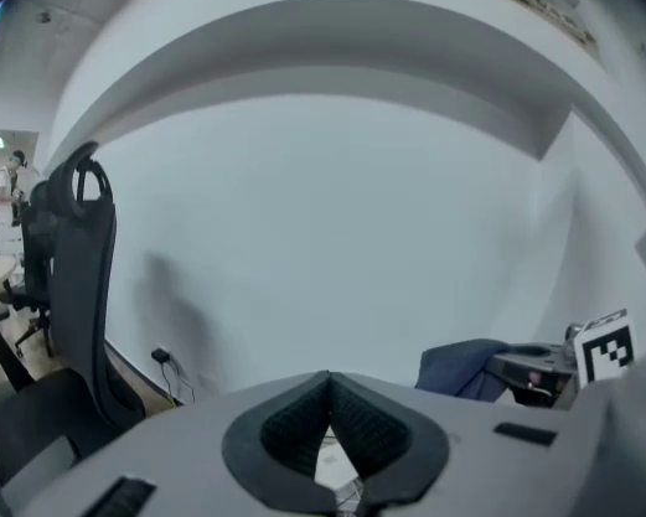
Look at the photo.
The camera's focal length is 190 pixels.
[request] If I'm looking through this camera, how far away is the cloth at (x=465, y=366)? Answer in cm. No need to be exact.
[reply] 17cm.
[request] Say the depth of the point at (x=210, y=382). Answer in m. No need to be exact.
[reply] 0.58m.
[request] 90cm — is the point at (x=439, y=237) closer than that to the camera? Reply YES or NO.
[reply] YES.
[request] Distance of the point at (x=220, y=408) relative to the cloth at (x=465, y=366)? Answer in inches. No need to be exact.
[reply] 10in.
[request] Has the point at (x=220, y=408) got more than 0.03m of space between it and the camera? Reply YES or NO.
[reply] YES.
